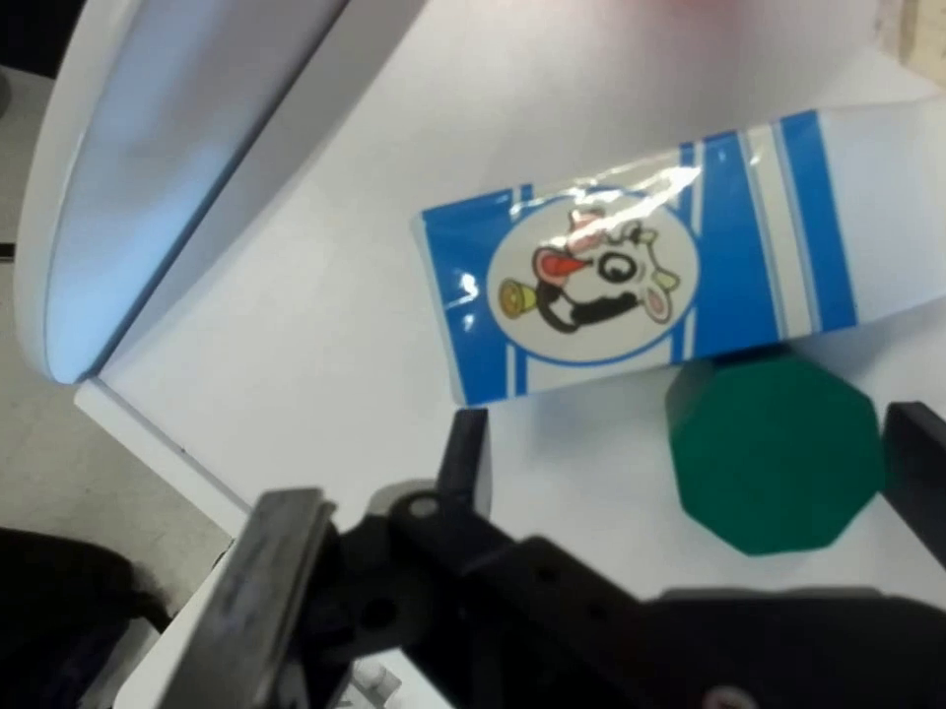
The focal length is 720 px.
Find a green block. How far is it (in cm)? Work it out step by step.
Pixel: (777, 446)
Edges: (674, 467), (879, 437)
Apparent size = sqrt((879 - 674)^2 + (467 - 437)^2) = 207 px
Physical size: about 3.8 cm
Distance from the camera = focal length * physical size / apparent size = 720 * 3.8 / 207 = 13.2 cm
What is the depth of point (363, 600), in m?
0.11
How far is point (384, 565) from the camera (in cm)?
11.1
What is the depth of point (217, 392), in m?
0.20
